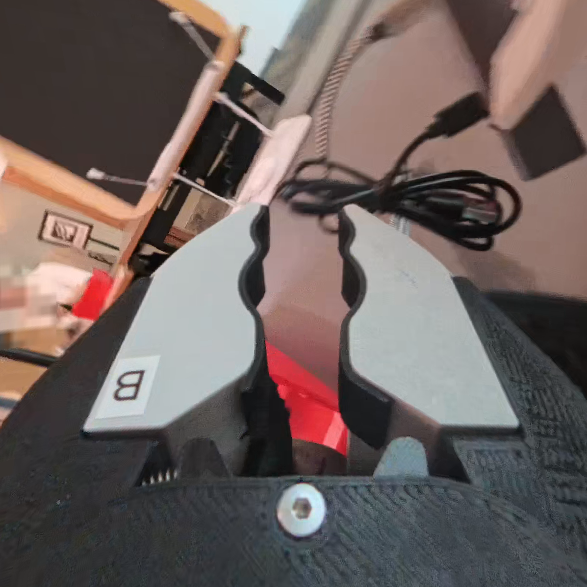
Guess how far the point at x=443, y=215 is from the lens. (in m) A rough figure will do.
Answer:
0.16 metres
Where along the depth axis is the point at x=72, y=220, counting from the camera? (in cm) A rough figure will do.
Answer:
281 centimetres
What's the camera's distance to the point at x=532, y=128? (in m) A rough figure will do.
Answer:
0.13 metres
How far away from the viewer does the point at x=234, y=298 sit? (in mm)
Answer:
95 millimetres
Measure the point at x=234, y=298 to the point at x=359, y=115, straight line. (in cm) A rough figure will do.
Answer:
44 centimetres
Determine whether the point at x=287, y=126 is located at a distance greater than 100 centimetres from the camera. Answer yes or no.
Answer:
no
